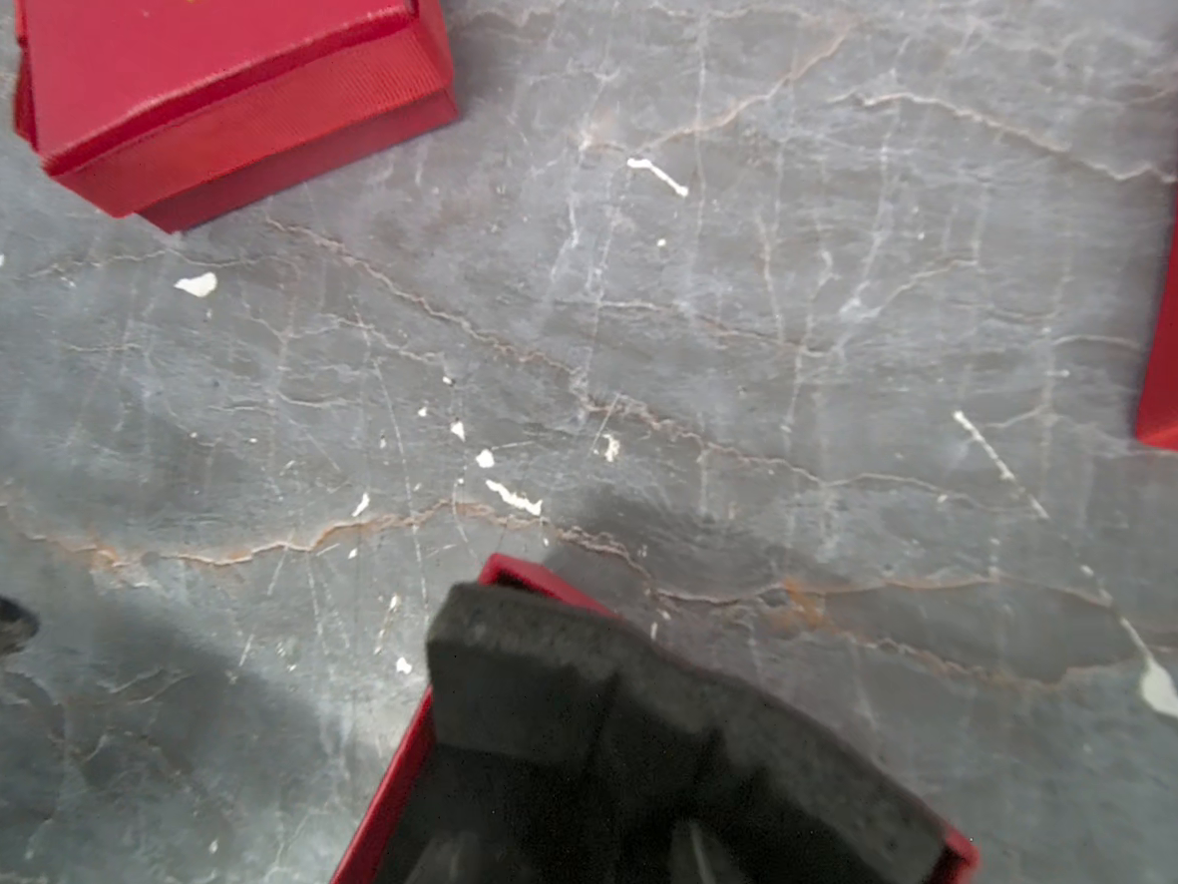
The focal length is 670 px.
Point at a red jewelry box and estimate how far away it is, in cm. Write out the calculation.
Location: (231, 36)
Opposite edges: (23, 55), (450, 55)
Size in the image = 450 − 23 = 427 px
Physical size ≈ 9.1 cm
Distance = focal length × physical size / size in the image = 670 × 9.1 / 427 = 14.3 cm
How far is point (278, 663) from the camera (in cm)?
15.0
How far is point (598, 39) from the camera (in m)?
0.156
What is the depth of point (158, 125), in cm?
13.6
